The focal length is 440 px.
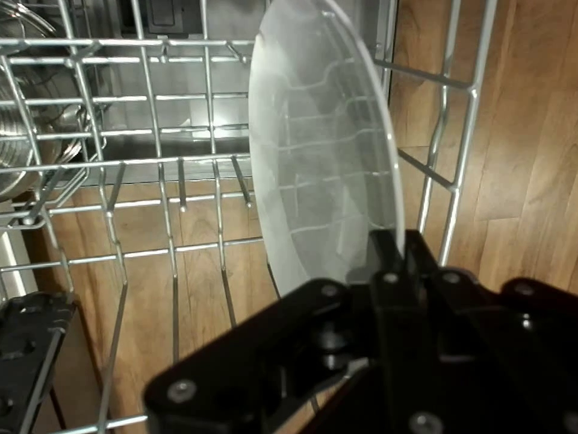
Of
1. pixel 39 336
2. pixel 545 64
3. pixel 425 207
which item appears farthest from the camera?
pixel 545 64

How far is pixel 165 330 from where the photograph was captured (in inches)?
44.61

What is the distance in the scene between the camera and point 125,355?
1139 mm

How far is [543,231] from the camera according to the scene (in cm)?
122.1

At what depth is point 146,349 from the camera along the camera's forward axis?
1145 millimetres

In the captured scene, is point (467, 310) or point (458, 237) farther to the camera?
point (458, 237)

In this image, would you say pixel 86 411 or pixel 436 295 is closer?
pixel 436 295

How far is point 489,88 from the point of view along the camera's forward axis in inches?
39.64

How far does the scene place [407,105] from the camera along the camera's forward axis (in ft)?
3.246

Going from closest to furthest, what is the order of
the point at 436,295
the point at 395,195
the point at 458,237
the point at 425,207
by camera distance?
the point at 436,295 → the point at 395,195 → the point at 425,207 → the point at 458,237

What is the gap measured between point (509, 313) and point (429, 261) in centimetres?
4.1

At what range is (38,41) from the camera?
27.9 cm

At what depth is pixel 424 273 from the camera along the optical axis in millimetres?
133

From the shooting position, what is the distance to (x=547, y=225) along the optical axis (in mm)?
1215

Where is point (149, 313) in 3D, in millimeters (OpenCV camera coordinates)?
(-337, 234, 1100)

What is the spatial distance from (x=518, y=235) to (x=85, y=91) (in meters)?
1.206

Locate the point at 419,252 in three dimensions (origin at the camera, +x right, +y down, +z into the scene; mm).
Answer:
(44, 12, 145)

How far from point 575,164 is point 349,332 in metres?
1.285

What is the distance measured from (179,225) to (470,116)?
2.867ft

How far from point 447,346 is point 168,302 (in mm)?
1061

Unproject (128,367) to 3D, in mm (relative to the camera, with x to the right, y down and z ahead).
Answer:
(-408, 384, 1159)

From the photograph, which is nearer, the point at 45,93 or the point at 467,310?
the point at 467,310

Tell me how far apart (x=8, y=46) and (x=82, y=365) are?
907 mm
